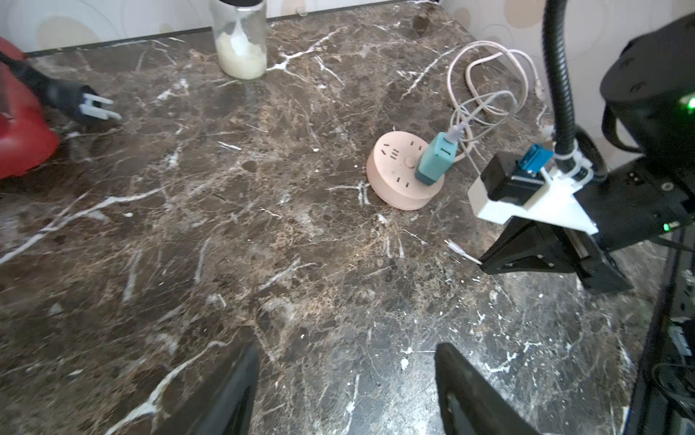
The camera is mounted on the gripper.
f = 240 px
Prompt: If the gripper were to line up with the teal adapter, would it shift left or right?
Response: Right.

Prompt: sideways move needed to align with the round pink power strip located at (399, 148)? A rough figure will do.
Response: 3 inches to the right.

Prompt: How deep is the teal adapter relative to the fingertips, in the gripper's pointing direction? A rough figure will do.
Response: About 8 inches.

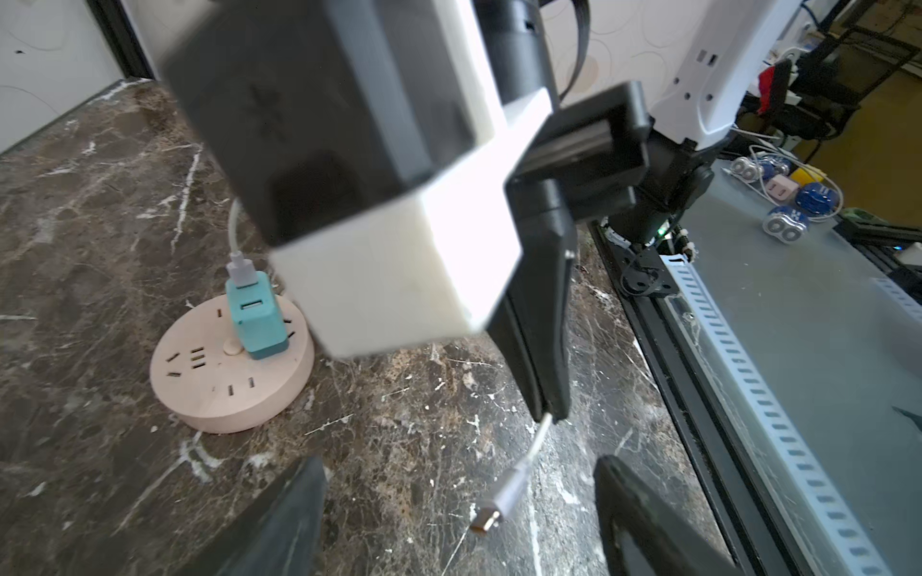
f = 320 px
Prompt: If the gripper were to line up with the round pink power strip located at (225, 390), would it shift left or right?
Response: Left.

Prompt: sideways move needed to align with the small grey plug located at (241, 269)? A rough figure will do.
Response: 6 inches to the left.

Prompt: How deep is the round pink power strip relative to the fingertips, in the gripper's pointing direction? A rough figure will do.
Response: About 4 inches.

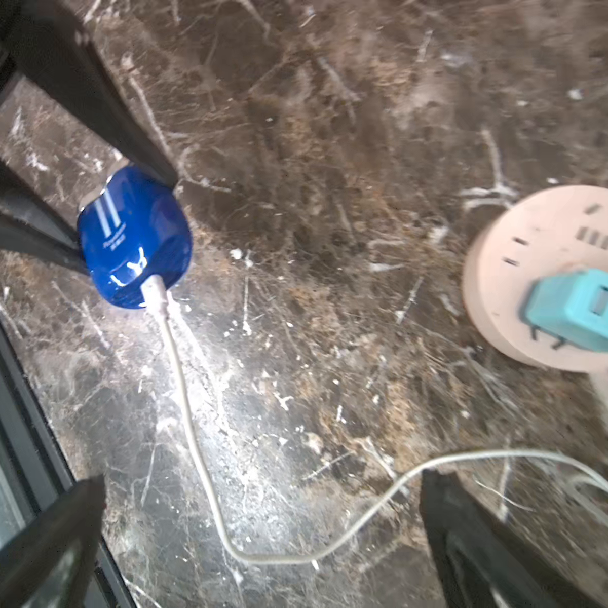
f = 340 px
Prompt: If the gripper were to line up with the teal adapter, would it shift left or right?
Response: Right.

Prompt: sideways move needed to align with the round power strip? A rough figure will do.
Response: 7 inches to the right.

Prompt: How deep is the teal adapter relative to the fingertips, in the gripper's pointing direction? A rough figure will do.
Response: About 3 inches.

